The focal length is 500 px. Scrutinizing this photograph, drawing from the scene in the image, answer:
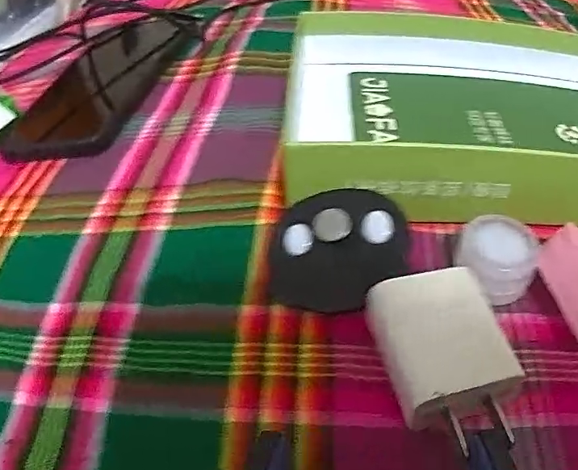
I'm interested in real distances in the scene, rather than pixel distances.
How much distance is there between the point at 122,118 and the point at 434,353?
204 mm

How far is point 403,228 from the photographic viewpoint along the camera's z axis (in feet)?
0.497

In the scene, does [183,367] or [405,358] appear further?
[183,367]

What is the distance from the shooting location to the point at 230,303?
0.530ft

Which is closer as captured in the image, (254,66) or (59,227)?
(59,227)

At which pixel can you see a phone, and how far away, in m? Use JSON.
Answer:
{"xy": [94, 98], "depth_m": 0.267}

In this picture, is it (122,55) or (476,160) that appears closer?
(476,160)

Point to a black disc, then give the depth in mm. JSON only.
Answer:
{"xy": [337, 248], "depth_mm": 153}

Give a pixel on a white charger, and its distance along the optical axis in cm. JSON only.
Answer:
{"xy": [441, 349], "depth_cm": 12.1}

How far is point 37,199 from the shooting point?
217mm

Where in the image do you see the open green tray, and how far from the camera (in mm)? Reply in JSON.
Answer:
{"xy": [458, 187], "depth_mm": 168}

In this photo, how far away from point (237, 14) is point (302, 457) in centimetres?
35.4

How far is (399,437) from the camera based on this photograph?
123mm

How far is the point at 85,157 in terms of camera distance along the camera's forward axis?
238 millimetres

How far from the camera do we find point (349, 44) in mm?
277

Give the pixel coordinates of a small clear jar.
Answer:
[498, 256]

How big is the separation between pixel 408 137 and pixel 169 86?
14.9cm

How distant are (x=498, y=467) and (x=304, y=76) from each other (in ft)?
0.769

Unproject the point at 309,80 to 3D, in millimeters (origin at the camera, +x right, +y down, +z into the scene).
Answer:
(9, -87, 270)

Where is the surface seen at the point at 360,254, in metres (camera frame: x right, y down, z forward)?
(0.022, 0.006, 0.150)

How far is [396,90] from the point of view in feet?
0.846

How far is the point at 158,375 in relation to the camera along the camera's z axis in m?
0.144
